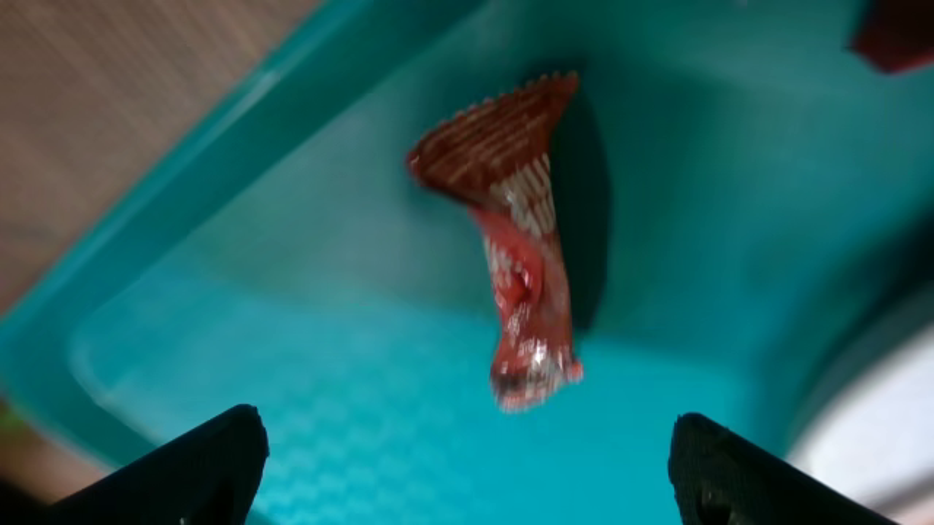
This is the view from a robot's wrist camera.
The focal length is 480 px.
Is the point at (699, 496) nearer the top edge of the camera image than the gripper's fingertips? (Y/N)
N
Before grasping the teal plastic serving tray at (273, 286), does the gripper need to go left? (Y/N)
Y
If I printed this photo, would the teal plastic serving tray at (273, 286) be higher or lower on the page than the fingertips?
higher
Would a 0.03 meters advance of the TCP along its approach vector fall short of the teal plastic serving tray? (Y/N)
Y
